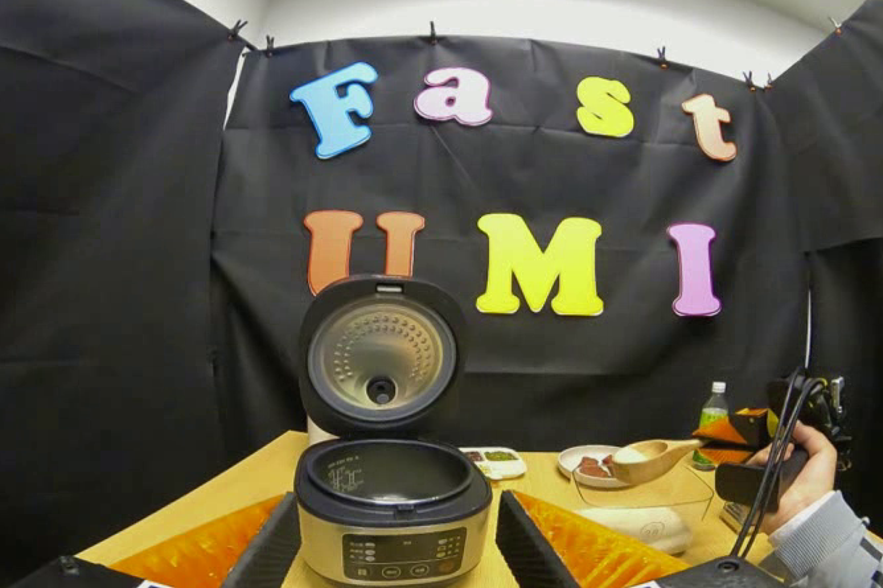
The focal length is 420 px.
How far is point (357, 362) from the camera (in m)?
0.570
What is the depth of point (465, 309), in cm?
104.1
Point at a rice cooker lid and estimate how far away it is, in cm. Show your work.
Location: (385, 324)
Opposite edges: (302, 355), (461, 355)
Span in pixels = 461 - 302 = 159 px
Actual span ≈ 21.5 cm
Depth = focal length × actual span / span in pixels = 420 × 21.5 / 159 = 56.8 cm
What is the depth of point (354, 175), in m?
1.062
